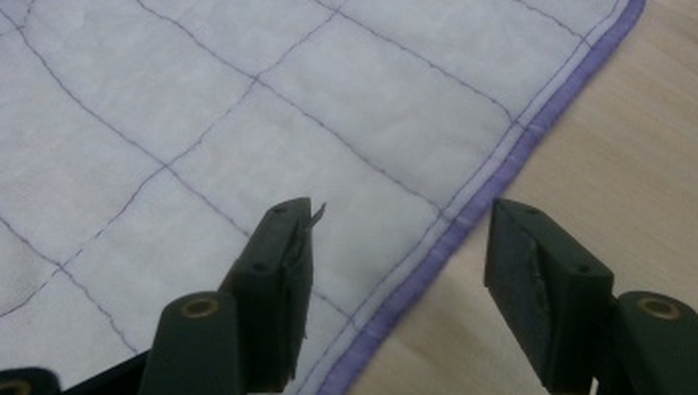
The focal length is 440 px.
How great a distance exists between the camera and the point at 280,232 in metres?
0.081

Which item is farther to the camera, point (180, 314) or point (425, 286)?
point (425, 286)

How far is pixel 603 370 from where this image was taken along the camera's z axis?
66 mm

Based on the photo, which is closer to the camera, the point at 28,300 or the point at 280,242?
the point at 280,242

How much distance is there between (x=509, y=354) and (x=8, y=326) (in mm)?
151

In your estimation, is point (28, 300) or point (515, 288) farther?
point (28, 300)

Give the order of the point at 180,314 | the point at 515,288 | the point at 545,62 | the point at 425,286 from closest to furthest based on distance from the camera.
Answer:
the point at 180,314, the point at 515,288, the point at 425,286, the point at 545,62

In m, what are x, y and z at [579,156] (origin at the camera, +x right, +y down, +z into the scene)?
(0.078, -0.014, 0.143)

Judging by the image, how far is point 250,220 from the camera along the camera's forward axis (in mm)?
142

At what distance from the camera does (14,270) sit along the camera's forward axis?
141 millimetres

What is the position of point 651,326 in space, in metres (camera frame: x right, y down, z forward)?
(0.043, 0.018, 0.059)

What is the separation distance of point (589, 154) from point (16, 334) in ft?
0.626

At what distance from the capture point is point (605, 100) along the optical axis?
5.93 inches

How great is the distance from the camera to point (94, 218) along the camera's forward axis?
0.146 metres

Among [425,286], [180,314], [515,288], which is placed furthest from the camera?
[425,286]

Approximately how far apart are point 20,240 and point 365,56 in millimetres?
134

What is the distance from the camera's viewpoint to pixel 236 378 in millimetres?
52

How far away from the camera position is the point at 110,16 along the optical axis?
0.178 metres

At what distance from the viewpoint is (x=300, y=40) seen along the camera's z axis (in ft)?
0.550

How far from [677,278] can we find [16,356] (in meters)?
0.199

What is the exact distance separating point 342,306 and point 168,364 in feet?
0.264

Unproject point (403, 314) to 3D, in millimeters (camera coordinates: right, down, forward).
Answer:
(16, 35, 128)

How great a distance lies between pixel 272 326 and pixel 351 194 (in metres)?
0.079
